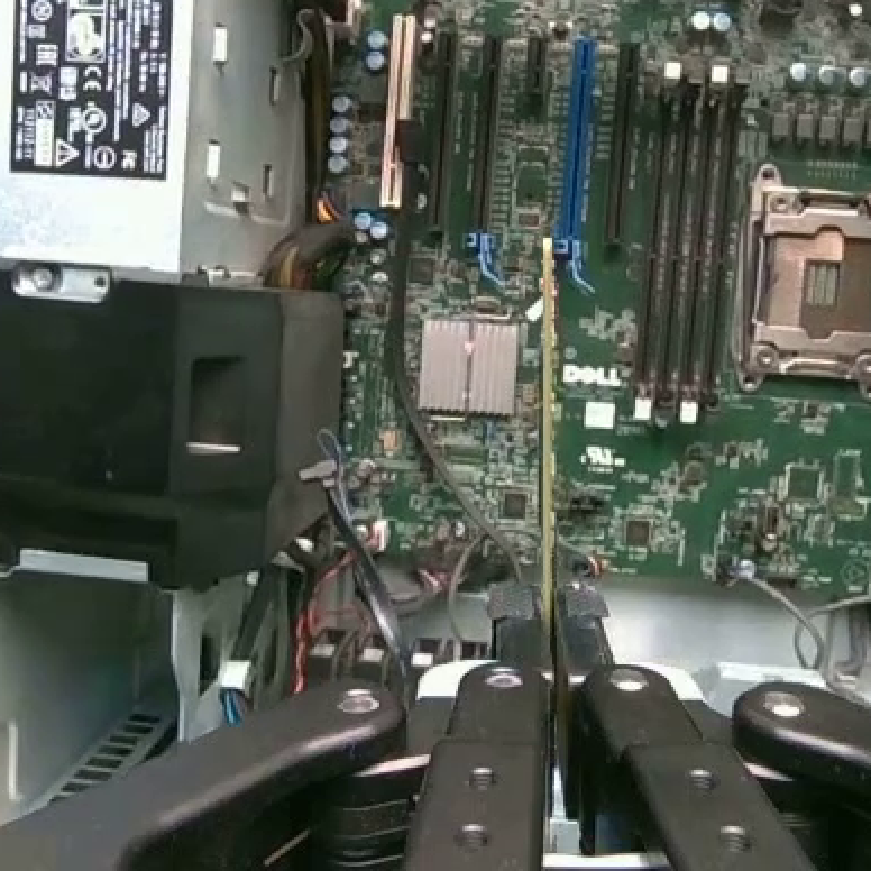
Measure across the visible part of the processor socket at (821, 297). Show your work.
Real size: about 8.4 cm
Edges: (815, 376), (830, 191)
Apparent size = sqrt((830 - 815)^2 + (376 - 191)^2) = 186 px
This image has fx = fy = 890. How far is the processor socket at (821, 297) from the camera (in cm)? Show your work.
Depth = focal length * real size / apparent size = 890 * 8.4 / 186 = 40.2 cm
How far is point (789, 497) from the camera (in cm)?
41.1
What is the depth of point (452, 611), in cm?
41.6
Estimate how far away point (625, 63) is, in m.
0.398
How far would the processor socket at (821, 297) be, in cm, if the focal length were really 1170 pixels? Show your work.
Depth = focal length * real size / apparent size = 1170 * 8.4 / 186 = 52.8 cm
